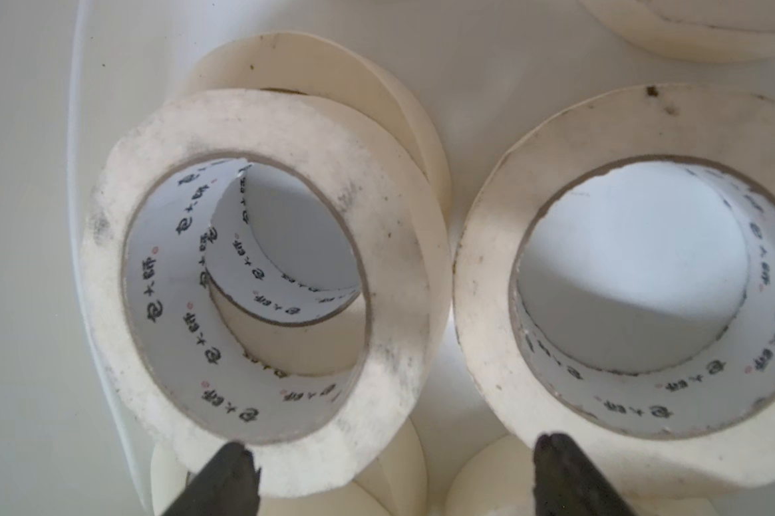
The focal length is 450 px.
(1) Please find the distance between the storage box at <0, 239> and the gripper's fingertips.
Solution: 14.8 centimetres
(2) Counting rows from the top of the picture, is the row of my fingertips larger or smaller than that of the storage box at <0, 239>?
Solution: larger
